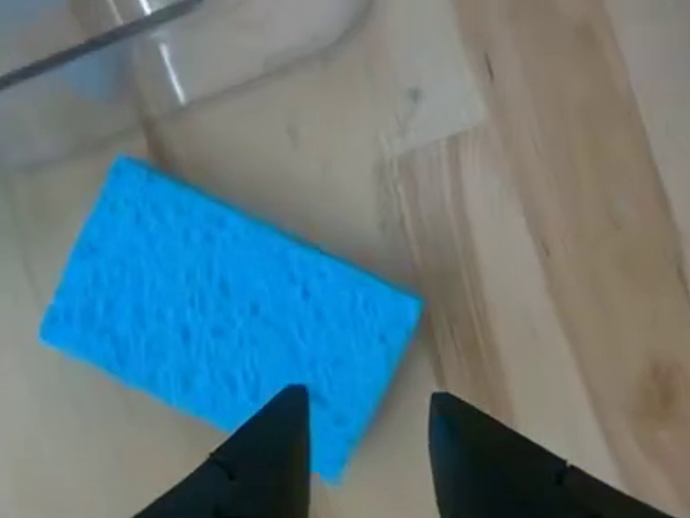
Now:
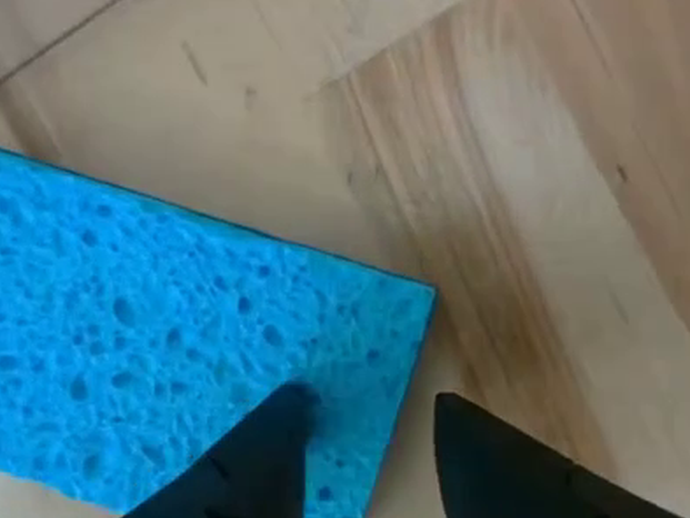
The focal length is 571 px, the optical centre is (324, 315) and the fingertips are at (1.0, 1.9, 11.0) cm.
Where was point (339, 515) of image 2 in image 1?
[347, 436]
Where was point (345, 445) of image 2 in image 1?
[355, 392]
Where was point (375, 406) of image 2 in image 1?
[377, 371]
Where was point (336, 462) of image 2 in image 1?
[349, 402]
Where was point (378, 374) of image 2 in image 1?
[383, 351]
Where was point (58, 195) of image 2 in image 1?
[192, 207]
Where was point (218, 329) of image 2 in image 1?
[286, 308]
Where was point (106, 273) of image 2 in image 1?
[216, 262]
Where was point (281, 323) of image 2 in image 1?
[327, 309]
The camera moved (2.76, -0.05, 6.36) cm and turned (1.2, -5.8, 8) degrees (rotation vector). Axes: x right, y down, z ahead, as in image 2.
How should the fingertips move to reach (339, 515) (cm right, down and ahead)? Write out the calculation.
Match in image 1: (347, 436)
Lens distortion: small
Without the rotation = (347, 436) rotated by (-1.2, 5.8, -8) degrees = (423, 441)
Shift in x = 423 - 339 = 84 px
Pixels from centre = 423 - 324 = 99 px
Depth = (focal length × move right - pixels from centre × move ahead) / shift = (571 × 2.76 - 99 × 6.36) / 84 = (1575.96 - 629.64) / 84 = 946.32 / 84 = 11.3 cm
Right of the camera = (x - centre x) × depth / focal length = (339 - 324) × 11.3 / 571 = 0.3 cm
Down from the camera = (y - centre y) × depth / focal length = (515 - 315) × 11.3 / 571 = 4.0 cm
Offset = (right, down, depth) - fingertips = (0.3, 4.0, 11.3) - (1.0, 1.9, 11.0) = (-0.7, 2.1, 0.3) cm
Between the fingers? no
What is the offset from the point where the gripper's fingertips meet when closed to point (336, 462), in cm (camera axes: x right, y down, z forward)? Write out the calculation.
Match in image 1: (349, 402)
Lens distortion: small
Without the rotation = (349, 402) rotated by (-1.2, 5.8, -8) degrees = (420, 407)
Shift in x = 420 - 336 = 84 px
Pixels from centre = 420 - 324 = 96 px
Depth = (focal length × move right - pixels from centre × move ahead) / shift = (571 × 2.76 - 96 × 6.36) / 84 = (1575.96 - 610.56) / 84 = 965.4 / 84 = 11.5 cm
Right of the camera = (x - centre x) × depth / focal length = (336 - 324) × 11.5 / 571 = 0.2 cm
Down from the camera = (y - centre y) × depth / focal length = (462 - 315) × 11.5 / 571 = 3.0 cm
Offset = (right, down, depth) - fingertips = (0.2, 3.0, 11.5) - (1.0, 1.9, 11.0) = (-0.8, 1.1, 0.5) cm
Between the fingers? maybe
